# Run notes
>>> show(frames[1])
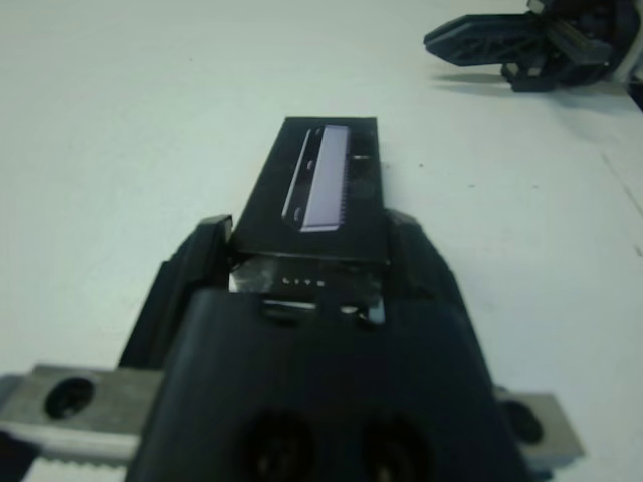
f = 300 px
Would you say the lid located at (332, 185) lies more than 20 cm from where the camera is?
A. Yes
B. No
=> B. No
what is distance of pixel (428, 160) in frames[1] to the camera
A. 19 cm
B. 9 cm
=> A. 19 cm
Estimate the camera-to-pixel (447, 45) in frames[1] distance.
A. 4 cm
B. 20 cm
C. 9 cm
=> B. 20 cm
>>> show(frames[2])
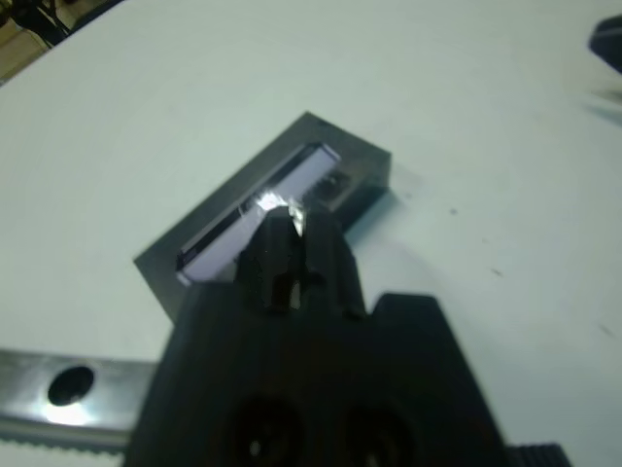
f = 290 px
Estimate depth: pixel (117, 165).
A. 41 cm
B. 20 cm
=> B. 20 cm
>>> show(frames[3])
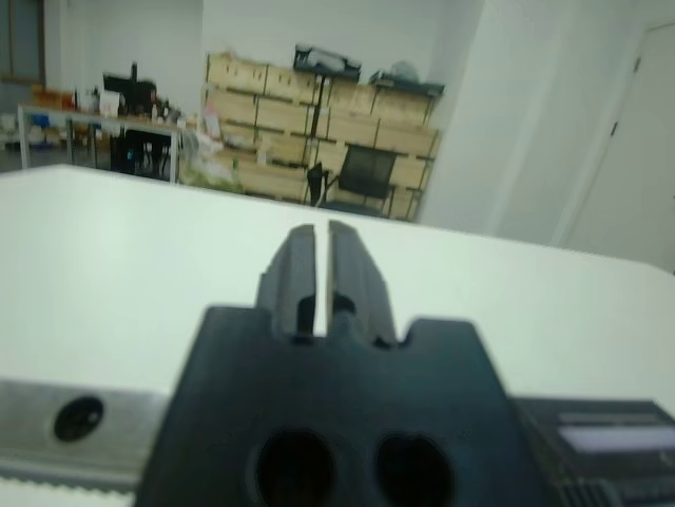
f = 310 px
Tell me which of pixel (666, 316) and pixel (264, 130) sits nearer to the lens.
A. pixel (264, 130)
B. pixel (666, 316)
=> B. pixel (666, 316)
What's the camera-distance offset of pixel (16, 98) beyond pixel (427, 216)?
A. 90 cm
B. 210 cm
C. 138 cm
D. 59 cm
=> D. 59 cm
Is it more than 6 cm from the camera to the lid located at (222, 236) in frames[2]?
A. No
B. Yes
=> B. Yes
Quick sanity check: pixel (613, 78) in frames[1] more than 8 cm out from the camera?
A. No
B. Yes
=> B. Yes
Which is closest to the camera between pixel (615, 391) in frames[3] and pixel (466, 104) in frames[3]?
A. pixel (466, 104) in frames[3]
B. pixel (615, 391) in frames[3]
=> B. pixel (615, 391) in frames[3]
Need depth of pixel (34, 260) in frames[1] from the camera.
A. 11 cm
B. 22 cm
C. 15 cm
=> C. 15 cm
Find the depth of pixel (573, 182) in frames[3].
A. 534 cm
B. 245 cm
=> B. 245 cm
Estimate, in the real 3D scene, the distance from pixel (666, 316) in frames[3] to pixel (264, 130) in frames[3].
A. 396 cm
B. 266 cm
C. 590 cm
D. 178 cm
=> B. 266 cm
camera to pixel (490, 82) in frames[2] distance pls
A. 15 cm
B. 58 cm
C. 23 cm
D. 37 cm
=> A. 15 cm
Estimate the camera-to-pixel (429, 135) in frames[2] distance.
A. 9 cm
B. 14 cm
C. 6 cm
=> B. 14 cm
